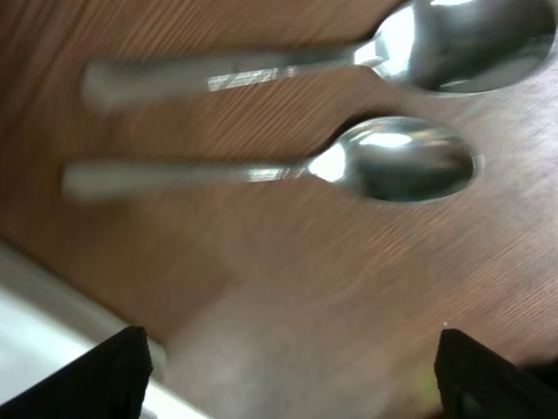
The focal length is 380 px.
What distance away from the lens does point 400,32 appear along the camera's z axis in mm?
153

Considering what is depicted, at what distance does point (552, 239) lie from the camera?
0.19m

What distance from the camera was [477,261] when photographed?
20.0cm

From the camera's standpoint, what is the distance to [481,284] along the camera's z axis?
0.21m

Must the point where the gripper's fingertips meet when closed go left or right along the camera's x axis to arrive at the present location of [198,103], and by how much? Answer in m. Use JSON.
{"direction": "left", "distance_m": 0.039}

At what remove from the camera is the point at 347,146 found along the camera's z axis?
0.18 metres

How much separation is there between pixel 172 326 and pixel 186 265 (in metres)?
0.05

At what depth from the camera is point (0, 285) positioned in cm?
22.2

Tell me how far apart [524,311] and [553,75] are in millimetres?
131

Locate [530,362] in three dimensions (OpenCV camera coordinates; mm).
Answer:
(157, 95, 229)

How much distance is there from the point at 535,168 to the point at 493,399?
0.15 meters

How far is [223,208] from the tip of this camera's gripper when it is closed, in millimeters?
109

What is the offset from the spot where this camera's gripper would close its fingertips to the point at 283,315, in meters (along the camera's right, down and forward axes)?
(0.000, 0.028, 0.127)

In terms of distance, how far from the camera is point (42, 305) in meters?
0.23

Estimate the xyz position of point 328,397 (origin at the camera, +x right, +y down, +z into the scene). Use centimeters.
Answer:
(3.3, 12.5, 25.0)

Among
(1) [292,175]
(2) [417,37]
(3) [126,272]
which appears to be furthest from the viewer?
(3) [126,272]

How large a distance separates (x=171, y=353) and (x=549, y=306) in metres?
0.23

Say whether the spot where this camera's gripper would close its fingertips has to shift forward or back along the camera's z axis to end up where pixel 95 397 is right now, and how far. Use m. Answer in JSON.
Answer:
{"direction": "back", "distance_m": 0.022}

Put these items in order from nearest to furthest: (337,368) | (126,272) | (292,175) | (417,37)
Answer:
(417,37), (292,175), (126,272), (337,368)

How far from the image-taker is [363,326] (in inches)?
8.77

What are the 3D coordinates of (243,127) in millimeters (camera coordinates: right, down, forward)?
(-16, -38, 175)

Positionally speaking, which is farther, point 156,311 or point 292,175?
point 156,311

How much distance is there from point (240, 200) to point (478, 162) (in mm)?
117

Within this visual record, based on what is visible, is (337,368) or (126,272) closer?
(126,272)

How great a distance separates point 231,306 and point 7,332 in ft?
0.47

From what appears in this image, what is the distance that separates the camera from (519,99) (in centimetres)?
16.3

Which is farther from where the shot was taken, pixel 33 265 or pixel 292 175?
pixel 33 265
